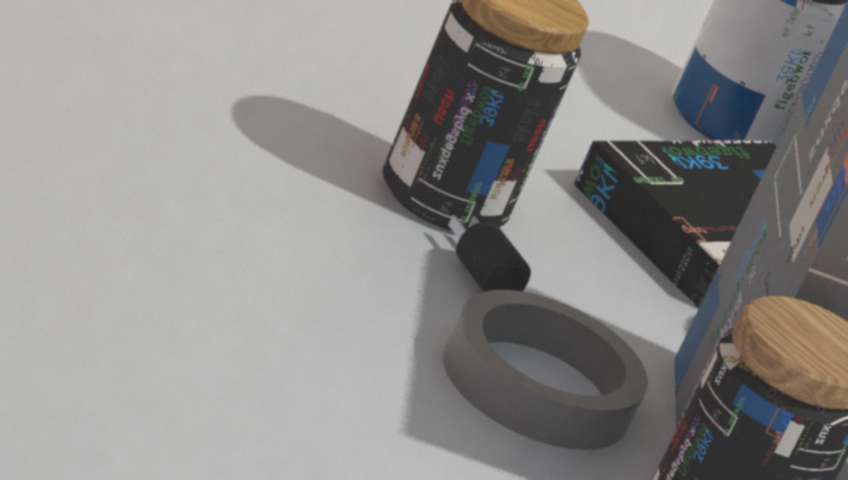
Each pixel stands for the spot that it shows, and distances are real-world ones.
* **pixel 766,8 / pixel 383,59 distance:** 0.2m
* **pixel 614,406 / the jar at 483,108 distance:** 0.2m
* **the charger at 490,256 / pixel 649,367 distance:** 0.1m
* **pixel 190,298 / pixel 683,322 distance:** 0.3m
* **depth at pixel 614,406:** 1.5m
